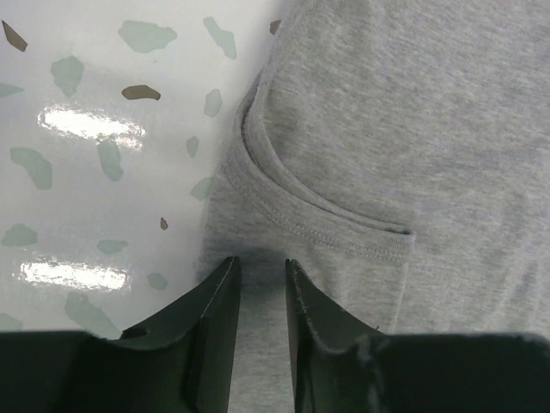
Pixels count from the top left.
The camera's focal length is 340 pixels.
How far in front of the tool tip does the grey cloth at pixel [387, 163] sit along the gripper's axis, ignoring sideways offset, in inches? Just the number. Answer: 1.7
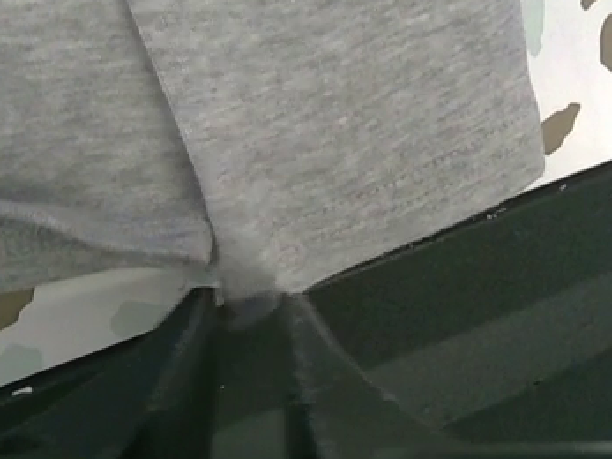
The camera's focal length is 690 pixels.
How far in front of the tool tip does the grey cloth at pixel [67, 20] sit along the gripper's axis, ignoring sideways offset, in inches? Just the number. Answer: 1.4
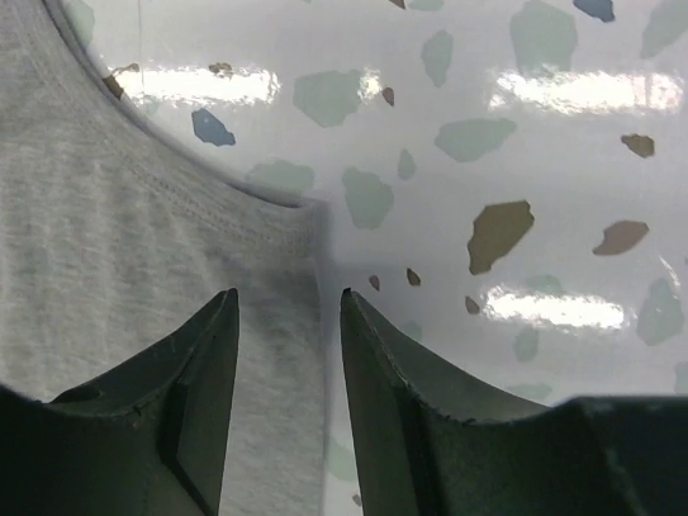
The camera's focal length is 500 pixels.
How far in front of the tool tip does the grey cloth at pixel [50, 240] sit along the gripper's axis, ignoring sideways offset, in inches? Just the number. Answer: 1.4
